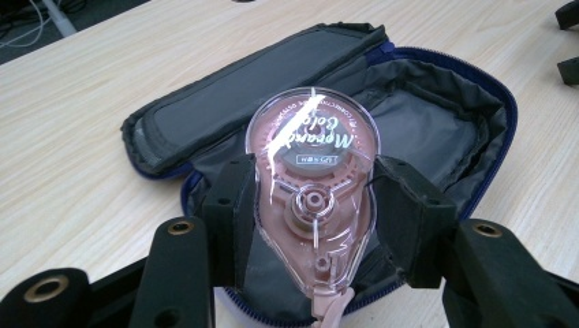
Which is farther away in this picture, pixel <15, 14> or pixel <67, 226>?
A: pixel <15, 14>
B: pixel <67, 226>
A: pixel <15, 14>

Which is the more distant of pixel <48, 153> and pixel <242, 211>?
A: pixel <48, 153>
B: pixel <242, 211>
A: pixel <48, 153>

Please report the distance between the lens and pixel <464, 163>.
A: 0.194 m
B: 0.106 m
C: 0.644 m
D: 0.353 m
A: 0.194 m

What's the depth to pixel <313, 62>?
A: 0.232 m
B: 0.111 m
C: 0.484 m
A: 0.232 m

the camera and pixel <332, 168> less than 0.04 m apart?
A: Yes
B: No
B: No

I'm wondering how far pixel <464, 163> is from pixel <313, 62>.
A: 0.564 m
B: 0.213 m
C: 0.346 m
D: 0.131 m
D: 0.131 m

